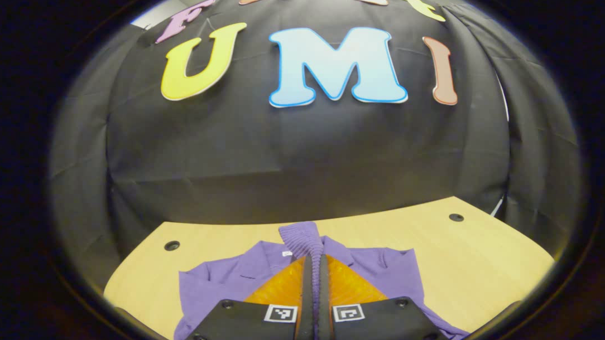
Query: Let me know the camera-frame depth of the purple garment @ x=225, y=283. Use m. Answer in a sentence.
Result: The range from the camera to the purple garment @ x=225, y=283 is 0.275 m.
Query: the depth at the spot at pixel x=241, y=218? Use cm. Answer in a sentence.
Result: The range from the camera to the spot at pixel x=241, y=218 is 54.2 cm.
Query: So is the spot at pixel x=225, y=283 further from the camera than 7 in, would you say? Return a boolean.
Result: True
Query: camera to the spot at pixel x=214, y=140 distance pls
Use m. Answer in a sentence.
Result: From the lens, the spot at pixel x=214, y=140 is about 0.483 m away.
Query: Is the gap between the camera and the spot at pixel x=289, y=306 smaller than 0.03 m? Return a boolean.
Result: False
